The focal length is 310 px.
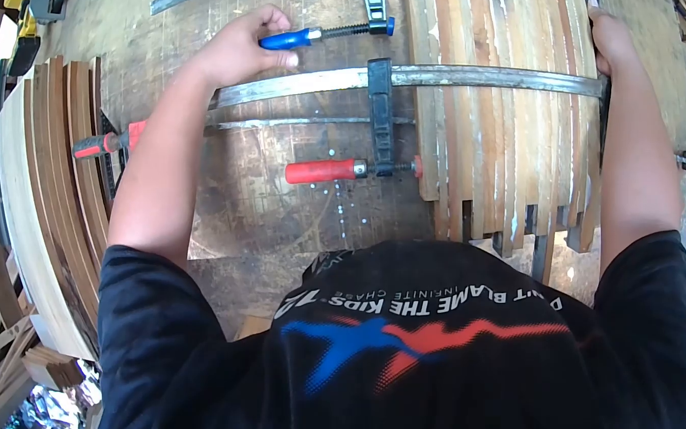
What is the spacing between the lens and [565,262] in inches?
53.81

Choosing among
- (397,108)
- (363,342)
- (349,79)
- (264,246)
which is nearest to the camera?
(363,342)

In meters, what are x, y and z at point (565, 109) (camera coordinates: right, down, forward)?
(0.298, -0.148, 0.331)

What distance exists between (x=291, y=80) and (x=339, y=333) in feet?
0.965

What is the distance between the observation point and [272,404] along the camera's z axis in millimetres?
167

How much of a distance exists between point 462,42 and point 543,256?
1.072 ft

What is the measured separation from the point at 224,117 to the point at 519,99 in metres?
0.441

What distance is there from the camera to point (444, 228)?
394 millimetres

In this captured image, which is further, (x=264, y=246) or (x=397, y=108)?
(x=264, y=246)

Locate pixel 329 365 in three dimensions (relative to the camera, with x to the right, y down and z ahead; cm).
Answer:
(-1.1, 10.3, 19.8)

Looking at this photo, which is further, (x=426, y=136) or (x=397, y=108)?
(x=397, y=108)

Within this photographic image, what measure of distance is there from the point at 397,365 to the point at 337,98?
382 mm

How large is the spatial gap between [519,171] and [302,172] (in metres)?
0.285

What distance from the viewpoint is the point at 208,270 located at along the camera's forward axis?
1517 millimetres

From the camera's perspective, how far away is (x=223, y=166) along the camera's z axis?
0.494 meters

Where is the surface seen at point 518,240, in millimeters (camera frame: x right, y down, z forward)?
(244, 35, 386)

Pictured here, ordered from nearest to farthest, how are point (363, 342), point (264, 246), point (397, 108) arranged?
point (363, 342) < point (397, 108) < point (264, 246)

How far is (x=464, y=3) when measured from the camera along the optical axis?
0.316 meters

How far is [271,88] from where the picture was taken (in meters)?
0.365

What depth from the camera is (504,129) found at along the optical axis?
0.353m

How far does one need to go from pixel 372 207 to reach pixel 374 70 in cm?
21.7

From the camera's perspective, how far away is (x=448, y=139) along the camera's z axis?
36.4 centimetres
